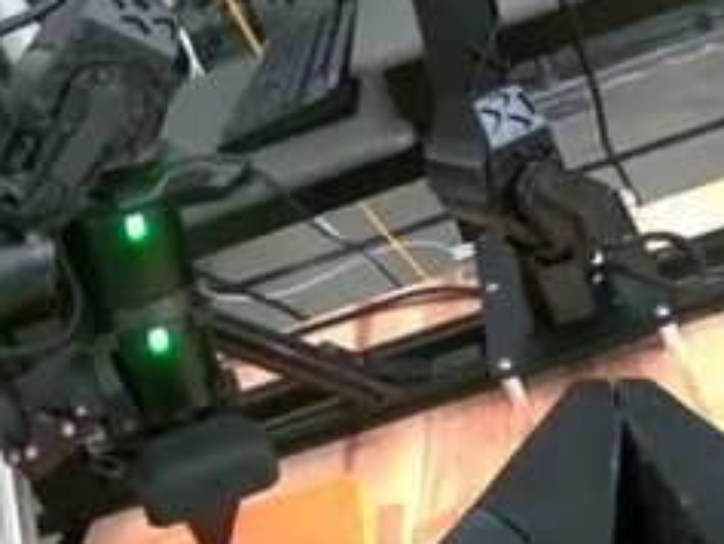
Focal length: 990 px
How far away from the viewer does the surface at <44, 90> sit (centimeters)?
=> 44.4
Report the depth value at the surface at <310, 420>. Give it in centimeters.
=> 68.0
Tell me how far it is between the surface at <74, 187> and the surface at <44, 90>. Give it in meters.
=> 0.043
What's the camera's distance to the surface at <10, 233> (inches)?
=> 17.7
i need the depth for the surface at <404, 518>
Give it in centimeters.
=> 57.4
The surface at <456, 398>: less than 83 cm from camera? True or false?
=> True.
